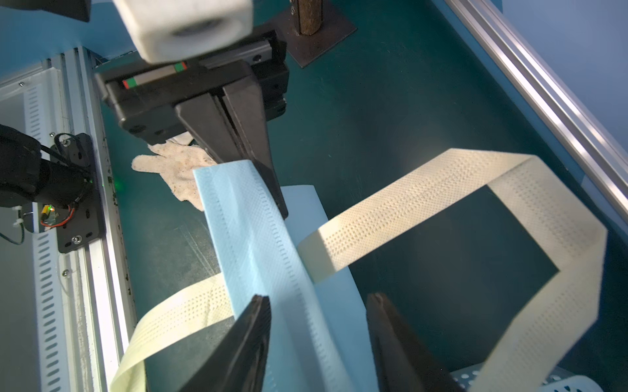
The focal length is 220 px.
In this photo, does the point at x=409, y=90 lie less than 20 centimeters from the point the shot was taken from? No
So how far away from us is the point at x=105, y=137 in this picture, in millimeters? 439 millimeters
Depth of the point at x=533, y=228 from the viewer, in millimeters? 116 millimeters
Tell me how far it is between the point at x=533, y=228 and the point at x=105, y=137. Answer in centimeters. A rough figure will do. 63 centimeters
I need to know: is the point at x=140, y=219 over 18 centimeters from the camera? Yes
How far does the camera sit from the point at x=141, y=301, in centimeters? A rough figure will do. 35 centimeters
